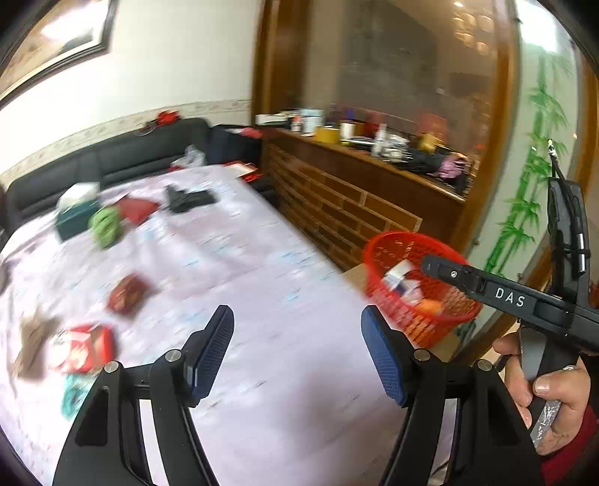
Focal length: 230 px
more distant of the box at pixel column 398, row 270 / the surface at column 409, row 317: The box at pixel column 398, row 270
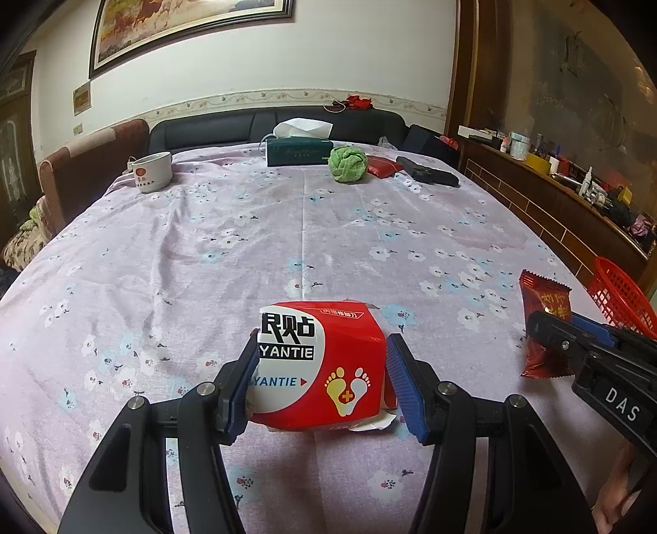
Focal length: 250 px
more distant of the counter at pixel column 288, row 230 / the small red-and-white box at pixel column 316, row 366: The counter
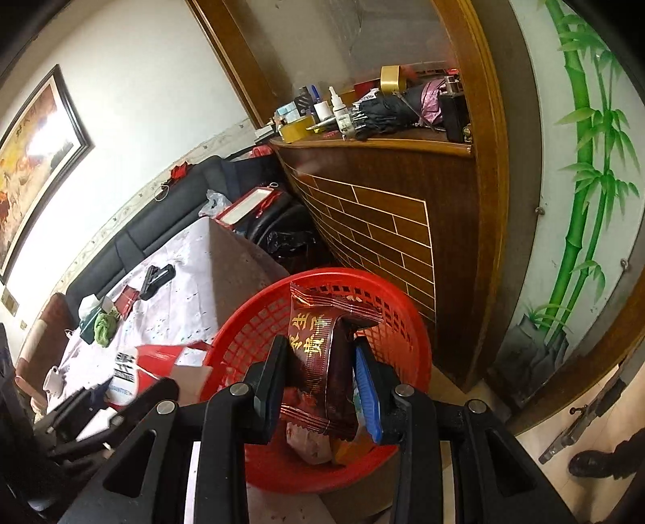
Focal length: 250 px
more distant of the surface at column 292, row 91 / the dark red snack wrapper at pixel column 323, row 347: The surface at column 292, row 91
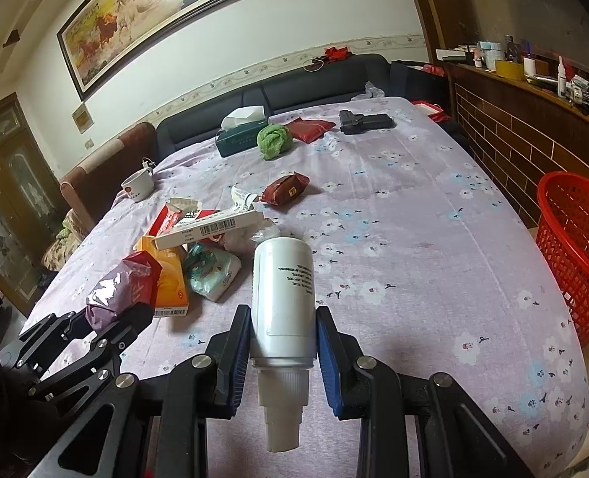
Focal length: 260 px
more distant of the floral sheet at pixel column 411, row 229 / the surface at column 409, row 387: The floral sheet at pixel column 411, row 229
